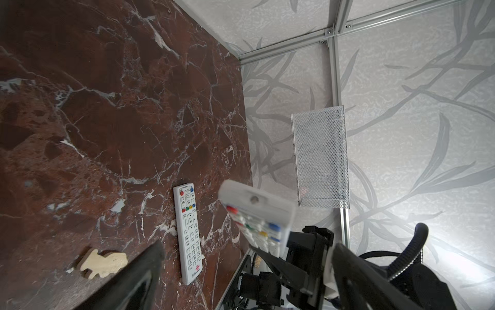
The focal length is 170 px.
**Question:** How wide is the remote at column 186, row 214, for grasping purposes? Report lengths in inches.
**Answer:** 1.8 inches

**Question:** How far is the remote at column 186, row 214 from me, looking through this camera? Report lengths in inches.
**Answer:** 13.9 inches

